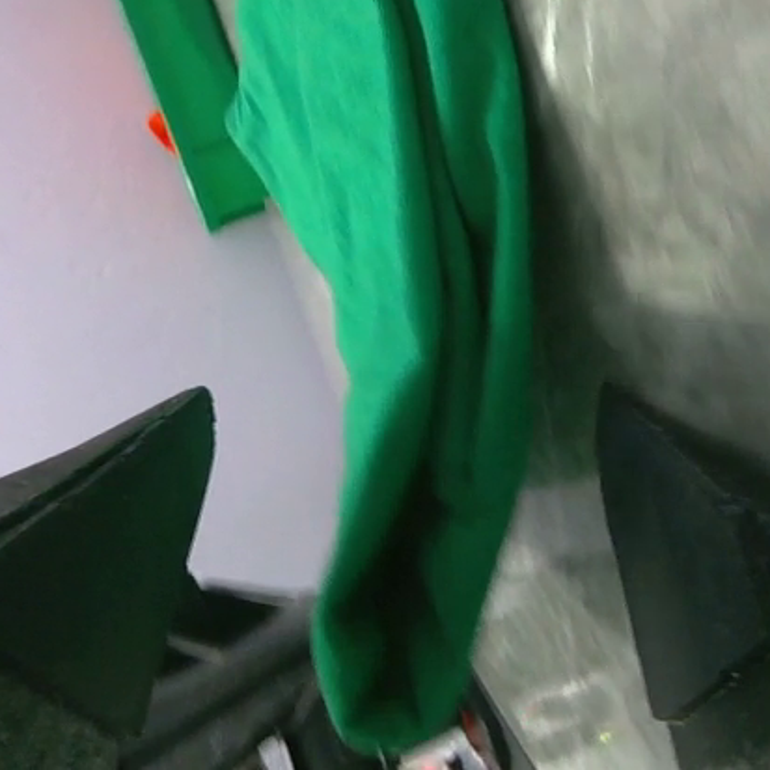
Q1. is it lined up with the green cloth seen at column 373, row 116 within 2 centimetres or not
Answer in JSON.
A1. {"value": false}

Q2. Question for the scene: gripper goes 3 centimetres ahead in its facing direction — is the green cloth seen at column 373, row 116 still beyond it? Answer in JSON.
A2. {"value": true}

